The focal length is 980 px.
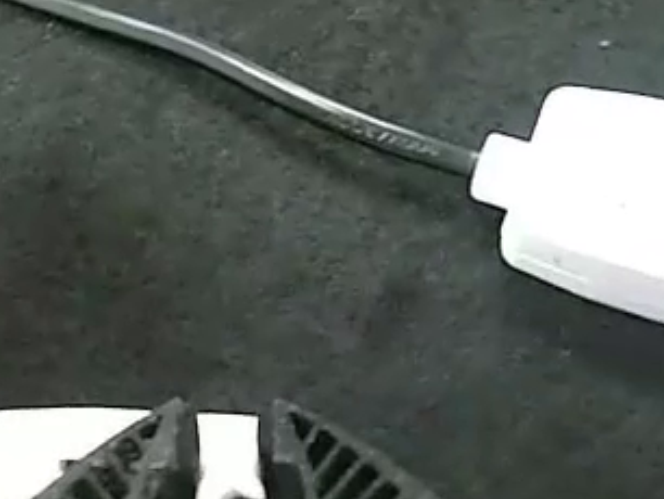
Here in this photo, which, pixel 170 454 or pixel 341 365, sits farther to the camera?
pixel 341 365

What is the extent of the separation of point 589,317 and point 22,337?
9.8cm

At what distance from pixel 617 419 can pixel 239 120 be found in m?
0.086

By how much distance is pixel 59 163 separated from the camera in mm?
185

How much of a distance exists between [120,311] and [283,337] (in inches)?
1.17

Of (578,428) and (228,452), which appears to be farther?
(578,428)

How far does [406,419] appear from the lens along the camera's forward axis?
0.532 feet

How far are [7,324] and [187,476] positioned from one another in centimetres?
7.0

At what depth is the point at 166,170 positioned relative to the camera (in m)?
0.183

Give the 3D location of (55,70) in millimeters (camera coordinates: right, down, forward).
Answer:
(-54, -35, 193)

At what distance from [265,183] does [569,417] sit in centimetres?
6.7

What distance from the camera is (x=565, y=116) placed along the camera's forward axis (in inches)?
6.39

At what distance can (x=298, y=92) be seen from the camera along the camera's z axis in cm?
18.4

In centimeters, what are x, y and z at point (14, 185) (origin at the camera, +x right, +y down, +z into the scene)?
(-6.0, -1.2, 18.4)

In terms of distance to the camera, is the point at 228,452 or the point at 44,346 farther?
the point at 44,346

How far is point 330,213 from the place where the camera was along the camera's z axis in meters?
0.177

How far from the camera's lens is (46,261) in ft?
0.584

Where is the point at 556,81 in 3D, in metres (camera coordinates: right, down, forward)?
(0.041, -0.031, 0.184)

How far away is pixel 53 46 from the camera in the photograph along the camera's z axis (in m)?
0.195

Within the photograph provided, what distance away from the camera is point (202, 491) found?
4.96 inches

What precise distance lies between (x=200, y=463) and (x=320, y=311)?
0.158 feet
